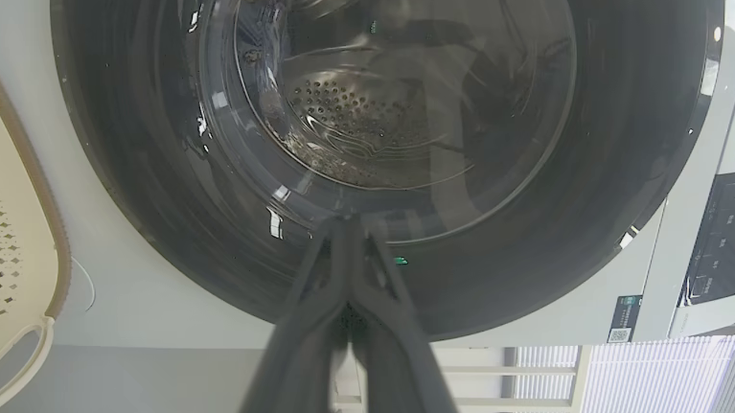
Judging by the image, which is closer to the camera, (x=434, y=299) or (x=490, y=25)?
(x=490, y=25)

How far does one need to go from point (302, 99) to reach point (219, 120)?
7.4 centimetres

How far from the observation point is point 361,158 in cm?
42.9

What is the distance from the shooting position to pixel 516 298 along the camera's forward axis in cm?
42.9

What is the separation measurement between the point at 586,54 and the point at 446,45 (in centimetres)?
10.5

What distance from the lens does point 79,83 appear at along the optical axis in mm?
352

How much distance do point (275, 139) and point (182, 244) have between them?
126 millimetres

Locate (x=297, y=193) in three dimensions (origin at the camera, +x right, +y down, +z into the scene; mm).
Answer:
(-65, -12, 447)

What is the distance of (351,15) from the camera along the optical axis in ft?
1.199

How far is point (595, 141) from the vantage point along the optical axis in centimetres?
36.3

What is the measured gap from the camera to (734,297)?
48.1cm

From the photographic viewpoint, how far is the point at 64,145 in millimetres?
426

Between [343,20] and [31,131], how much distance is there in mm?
308

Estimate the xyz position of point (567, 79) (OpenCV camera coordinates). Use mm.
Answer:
(157, -99, 356)

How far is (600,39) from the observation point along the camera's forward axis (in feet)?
1.083

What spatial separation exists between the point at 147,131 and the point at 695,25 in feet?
1.341

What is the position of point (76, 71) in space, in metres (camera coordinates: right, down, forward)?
(-0.223, -0.104, 0.348)

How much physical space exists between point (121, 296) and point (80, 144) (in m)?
0.207

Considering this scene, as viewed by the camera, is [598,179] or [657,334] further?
[657,334]

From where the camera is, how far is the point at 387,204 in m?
0.442

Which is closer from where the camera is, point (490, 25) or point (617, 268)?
point (490, 25)
